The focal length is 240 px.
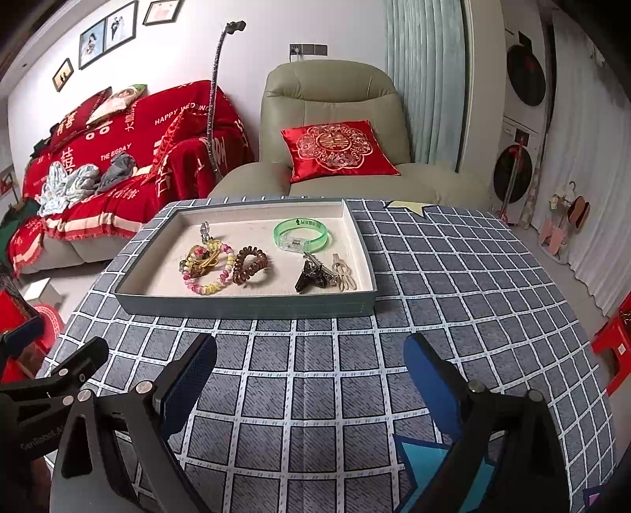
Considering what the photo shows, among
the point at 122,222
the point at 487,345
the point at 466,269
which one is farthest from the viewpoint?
the point at 122,222

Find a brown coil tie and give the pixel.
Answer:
(251, 265)

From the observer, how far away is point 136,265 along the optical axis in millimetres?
262

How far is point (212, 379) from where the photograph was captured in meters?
0.184

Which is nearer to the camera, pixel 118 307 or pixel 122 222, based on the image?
pixel 118 307

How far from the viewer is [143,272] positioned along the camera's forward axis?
0.909 ft

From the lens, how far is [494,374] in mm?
168

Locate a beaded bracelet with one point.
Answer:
[207, 268]

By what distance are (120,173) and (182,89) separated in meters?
0.652

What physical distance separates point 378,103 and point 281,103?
20.19 inches

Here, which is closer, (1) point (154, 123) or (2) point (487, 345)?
(2) point (487, 345)

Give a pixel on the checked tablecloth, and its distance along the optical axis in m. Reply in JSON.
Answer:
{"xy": [316, 375], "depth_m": 0.189}

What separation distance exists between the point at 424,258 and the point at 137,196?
3.650ft

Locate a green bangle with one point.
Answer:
(302, 234)

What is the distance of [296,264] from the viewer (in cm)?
29.8

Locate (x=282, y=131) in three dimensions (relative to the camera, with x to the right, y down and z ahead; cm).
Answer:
(-12.7, -65.6, 101.6)

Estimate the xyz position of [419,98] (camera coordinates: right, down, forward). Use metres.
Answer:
(0.590, -0.918, 0.961)

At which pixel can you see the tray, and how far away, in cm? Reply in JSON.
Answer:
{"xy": [252, 306], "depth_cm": 22.2}

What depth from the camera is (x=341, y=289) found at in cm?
26.5

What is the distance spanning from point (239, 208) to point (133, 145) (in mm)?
1482

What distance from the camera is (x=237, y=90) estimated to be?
50.28 inches

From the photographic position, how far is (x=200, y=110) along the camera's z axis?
1.142 meters
